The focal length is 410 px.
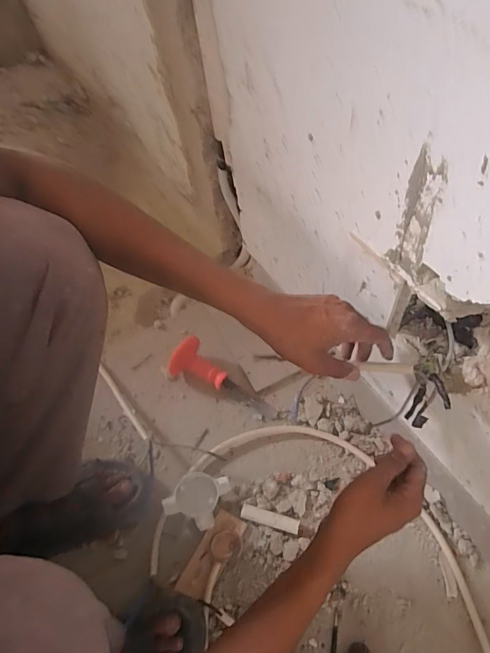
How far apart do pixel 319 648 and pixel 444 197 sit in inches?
21.47

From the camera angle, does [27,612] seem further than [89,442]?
No

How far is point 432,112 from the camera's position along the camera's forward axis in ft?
0.98

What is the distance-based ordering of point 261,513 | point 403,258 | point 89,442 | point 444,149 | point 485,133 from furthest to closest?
point 89,442 > point 261,513 > point 403,258 > point 444,149 > point 485,133

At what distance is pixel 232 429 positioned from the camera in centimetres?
66.6

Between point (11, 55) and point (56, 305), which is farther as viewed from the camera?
point (11, 55)

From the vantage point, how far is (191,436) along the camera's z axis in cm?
67.4

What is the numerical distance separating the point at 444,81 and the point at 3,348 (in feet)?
1.24

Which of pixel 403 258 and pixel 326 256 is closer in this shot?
pixel 403 258

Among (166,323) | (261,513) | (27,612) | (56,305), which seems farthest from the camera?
(166,323)

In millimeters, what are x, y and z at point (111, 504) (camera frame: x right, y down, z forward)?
(-190, 258, 573)

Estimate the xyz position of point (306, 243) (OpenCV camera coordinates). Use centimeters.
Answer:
(8.5, -10.8, 55.9)

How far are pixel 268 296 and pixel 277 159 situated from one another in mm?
204

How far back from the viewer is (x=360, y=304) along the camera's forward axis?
47.6cm

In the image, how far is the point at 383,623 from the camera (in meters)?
0.48

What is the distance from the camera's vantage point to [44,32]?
1417 mm

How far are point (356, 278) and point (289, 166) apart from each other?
6.10 inches

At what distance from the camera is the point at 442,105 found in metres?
0.29

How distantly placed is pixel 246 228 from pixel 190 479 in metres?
0.42

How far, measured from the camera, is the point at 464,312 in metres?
0.37

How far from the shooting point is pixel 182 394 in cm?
71.1

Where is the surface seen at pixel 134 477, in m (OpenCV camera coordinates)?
(-0.169, 0.235, 0.615)

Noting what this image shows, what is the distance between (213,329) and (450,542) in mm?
539
